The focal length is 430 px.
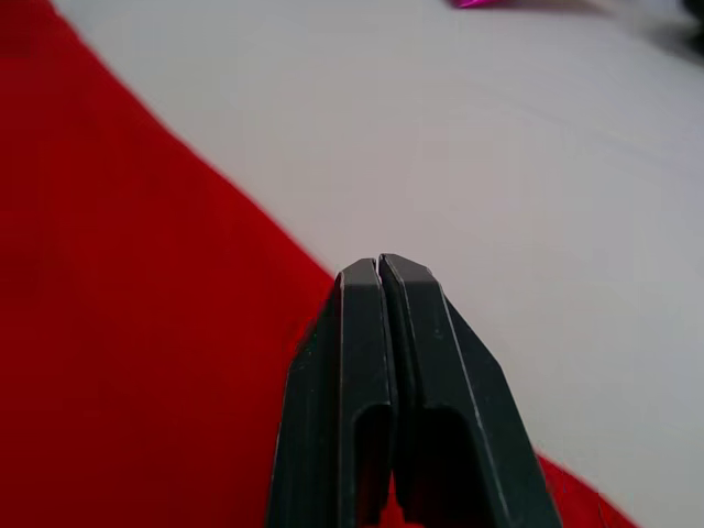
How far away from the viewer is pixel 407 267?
0.269 feet

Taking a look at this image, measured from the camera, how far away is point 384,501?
61mm

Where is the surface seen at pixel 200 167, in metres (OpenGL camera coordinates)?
(-0.069, 0.042, -0.194)

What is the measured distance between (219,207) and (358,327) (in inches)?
4.84

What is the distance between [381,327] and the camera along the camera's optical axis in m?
0.066

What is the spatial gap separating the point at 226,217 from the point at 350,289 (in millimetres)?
110

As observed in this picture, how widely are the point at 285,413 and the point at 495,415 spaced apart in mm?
28

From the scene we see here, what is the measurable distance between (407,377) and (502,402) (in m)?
0.013

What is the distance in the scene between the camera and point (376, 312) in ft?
0.224

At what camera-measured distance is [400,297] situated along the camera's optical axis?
71 mm

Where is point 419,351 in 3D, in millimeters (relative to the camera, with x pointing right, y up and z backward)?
(9, -13, -61)

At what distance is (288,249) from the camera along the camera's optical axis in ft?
0.530

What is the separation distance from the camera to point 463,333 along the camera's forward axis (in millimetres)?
67

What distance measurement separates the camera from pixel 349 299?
70mm

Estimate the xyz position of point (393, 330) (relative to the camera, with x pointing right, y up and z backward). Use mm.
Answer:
(7, -11, -70)

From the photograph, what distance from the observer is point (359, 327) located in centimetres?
6.6

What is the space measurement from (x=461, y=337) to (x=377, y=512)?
0.091 feet
